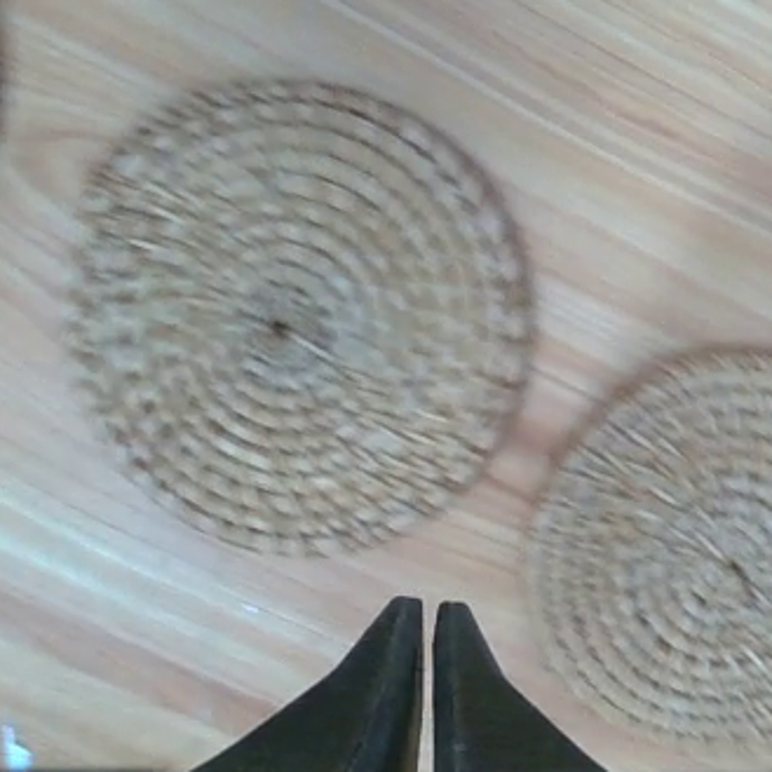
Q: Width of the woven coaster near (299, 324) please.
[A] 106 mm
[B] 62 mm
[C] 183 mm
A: A
